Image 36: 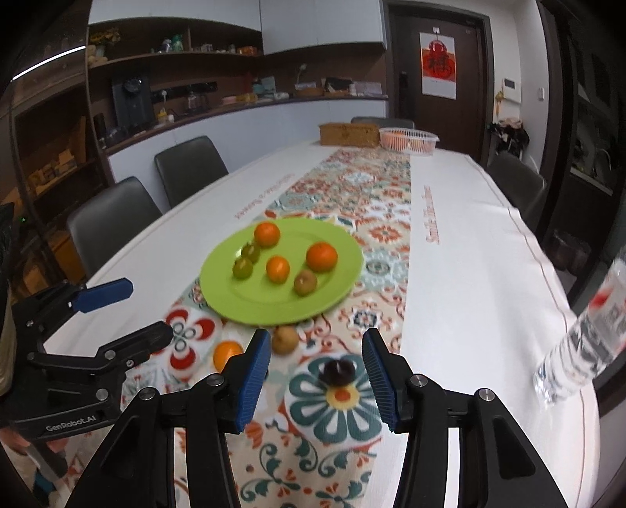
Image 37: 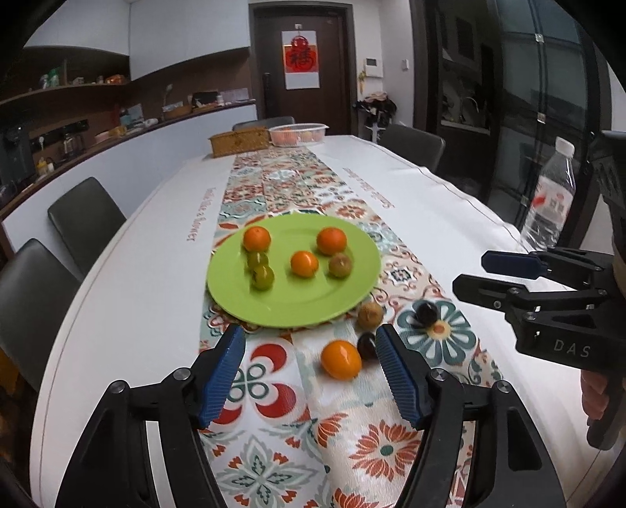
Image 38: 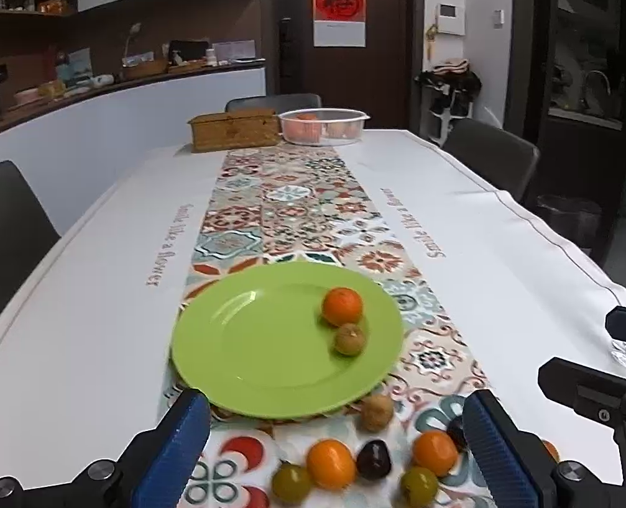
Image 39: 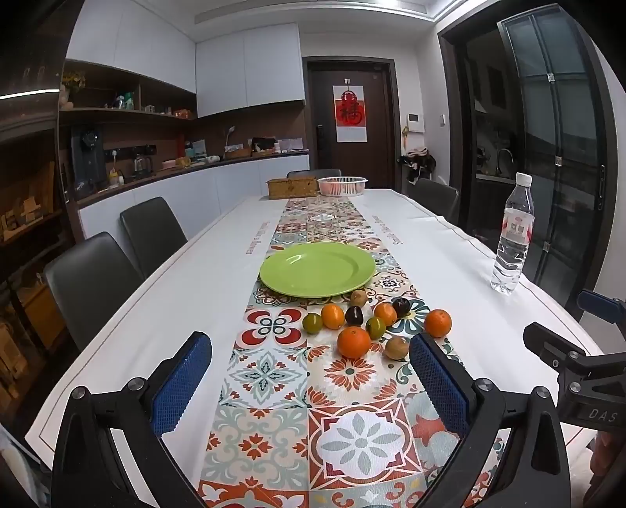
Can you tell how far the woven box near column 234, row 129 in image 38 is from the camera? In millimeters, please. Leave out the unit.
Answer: 1050
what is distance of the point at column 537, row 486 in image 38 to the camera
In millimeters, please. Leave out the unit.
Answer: 61
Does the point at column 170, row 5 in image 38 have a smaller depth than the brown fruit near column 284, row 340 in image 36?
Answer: no
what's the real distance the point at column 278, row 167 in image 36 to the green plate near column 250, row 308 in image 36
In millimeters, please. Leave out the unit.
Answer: 618
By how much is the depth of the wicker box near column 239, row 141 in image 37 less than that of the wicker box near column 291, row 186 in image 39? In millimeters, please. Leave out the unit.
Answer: 289
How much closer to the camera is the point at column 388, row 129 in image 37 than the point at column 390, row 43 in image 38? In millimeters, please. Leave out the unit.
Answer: 1376
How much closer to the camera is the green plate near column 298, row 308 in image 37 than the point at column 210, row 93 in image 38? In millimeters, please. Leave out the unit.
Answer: 1608
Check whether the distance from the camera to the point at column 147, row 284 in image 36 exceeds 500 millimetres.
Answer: no
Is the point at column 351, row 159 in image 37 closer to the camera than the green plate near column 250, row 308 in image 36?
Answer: no
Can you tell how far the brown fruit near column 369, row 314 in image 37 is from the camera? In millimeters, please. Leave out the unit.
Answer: 220
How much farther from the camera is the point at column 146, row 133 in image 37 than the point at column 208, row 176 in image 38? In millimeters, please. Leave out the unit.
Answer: 480
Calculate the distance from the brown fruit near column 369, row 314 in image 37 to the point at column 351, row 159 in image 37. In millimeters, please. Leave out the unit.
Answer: 649
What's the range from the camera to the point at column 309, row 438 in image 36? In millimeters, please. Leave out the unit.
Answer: 161
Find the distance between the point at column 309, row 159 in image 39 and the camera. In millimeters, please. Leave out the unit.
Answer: 2046
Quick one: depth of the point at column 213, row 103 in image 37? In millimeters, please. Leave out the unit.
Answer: 1566
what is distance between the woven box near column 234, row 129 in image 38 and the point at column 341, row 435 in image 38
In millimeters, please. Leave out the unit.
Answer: 961
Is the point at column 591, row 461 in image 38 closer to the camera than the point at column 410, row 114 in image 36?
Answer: yes
